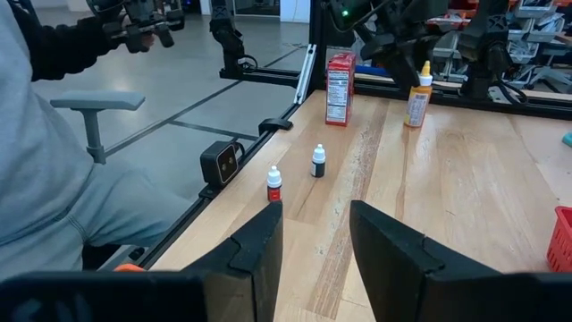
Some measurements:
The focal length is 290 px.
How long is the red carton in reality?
roughly 12.7cm
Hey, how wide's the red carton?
roughly 4.9cm
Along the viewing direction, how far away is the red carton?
roughly 50.0cm
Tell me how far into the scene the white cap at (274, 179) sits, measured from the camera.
roughly 35.6cm
